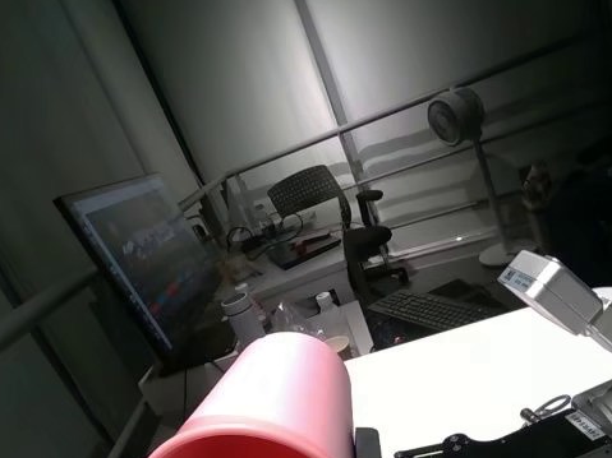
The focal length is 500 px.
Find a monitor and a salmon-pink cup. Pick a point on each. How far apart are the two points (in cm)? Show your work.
Monitor: at (136, 232), depth ≈ 110.6 cm
Salmon-pink cup: at (222, 449), depth ≈ 18.7 cm
Offset across the image ≈ 43.0 cm
Depth offset = 110.6 - 18.7 = 91.9 cm
Total distance = √(offset across the image² + depth offset²) = √(43.0² + 91.9²) = 101.5 cm
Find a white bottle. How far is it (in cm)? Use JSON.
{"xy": [331, 318], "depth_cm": 115.2}
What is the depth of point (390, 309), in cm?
138.6
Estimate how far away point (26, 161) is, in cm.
147.7
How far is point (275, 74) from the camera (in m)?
3.042
